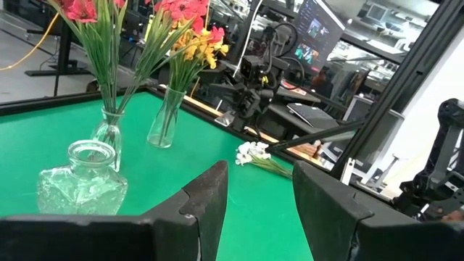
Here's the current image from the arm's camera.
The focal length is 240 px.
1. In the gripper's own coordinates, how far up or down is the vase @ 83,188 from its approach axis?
Move 83 millimetres down.
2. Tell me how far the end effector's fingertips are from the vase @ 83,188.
Something like 222 millimetres.
